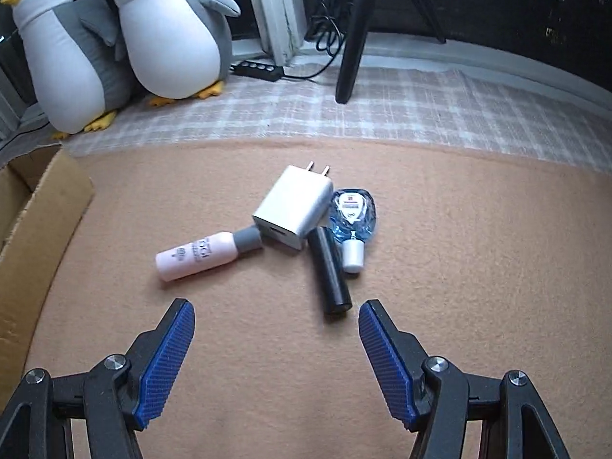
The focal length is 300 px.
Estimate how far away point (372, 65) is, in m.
0.315
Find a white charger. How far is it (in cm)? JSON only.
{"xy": [293, 207], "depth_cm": 18.7}
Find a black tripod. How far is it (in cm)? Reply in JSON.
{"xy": [358, 13], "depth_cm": 21.5}
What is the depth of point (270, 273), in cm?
19.1
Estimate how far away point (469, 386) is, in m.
0.064
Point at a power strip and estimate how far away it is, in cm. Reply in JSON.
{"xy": [257, 70], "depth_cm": 32.8}
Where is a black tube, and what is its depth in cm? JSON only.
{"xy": [330, 272], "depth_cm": 16.8}
